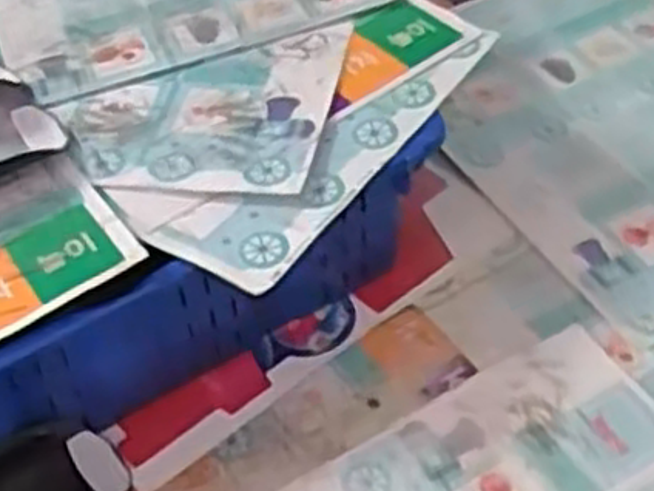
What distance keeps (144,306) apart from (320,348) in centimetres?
21.1

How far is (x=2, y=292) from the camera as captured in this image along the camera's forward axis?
846 mm

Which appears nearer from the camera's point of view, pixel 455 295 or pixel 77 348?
pixel 77 348

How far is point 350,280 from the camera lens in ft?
3.401

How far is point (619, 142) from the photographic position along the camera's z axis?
117.7 centimetres

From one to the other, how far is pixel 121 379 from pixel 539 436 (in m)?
0.356

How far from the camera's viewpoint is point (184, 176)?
0.932 meters

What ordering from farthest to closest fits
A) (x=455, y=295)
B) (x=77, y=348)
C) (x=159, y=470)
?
(x=455, y=295), (x=159, y=470), (x=77, y=348)

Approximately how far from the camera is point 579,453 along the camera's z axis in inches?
35.30

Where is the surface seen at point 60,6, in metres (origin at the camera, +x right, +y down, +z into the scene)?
(-0.282, -0.253, 1.134)

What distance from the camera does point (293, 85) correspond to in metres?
1.004

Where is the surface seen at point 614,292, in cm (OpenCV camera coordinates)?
(27.1, 4.4, 102.8)

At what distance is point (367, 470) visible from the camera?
0.904m

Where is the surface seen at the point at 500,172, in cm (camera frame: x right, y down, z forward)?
(17.9, -7.6, 111.9)

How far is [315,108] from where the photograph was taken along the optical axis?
3.194ft

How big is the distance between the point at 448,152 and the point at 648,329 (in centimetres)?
27.5

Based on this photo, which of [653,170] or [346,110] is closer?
[346,110]

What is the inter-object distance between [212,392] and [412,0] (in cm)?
44.5

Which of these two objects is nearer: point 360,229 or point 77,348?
point 77,348

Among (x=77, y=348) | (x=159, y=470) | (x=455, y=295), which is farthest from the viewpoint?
(x=455, y=295)

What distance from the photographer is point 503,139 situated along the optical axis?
1.168m

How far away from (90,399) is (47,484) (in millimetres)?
77

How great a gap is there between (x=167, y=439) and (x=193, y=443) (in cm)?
3.1
